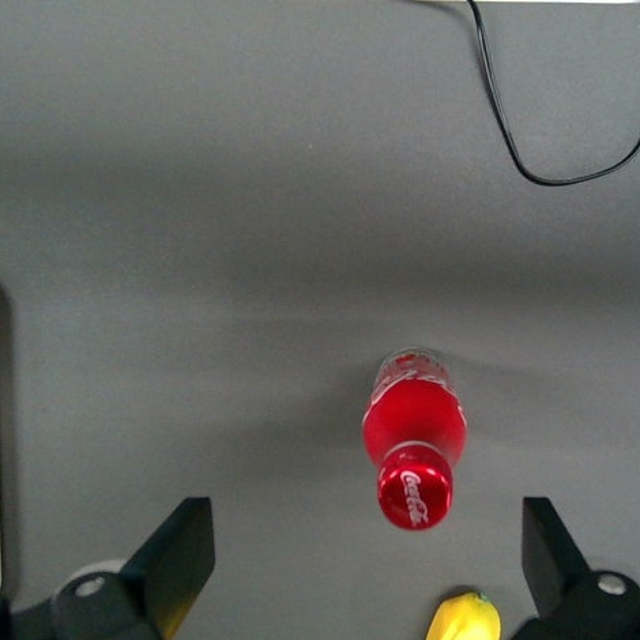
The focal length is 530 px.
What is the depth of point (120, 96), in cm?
34.6
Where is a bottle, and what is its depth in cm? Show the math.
Pixel: (413, 418)
Endpoints: (366, 450), (466, 427)
Apparent size = sqrt((466 - 366)^2 + (450 - 427)^2) = 103 px
Physical size: about 4.5 cm
Distance from the camera = focal length * physical size / apparent size = 530 * 4.5 / 103 = 23.2 cm
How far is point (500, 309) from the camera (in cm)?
35.5
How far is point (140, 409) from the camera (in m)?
0.37
